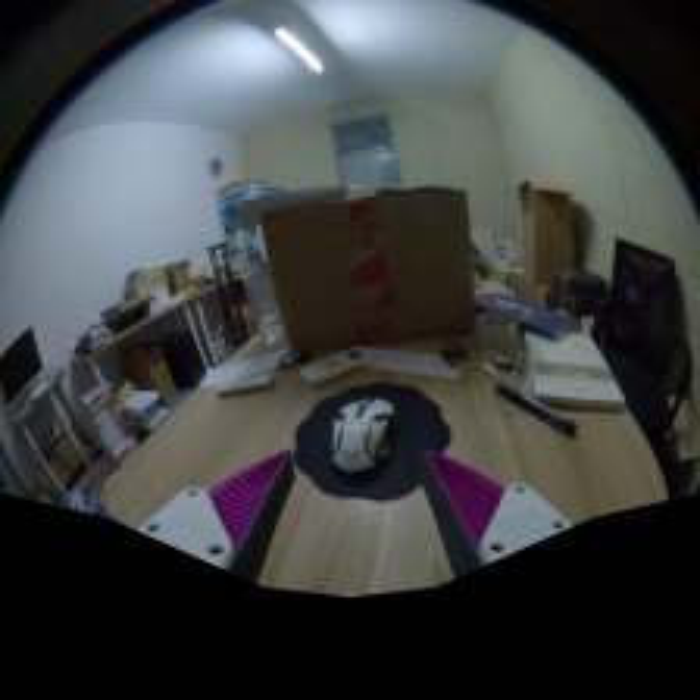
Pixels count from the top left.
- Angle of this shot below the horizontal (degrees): 25 degrees
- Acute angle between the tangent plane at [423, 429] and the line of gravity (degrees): 90 degrees
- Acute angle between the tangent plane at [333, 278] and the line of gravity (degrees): 1 degree
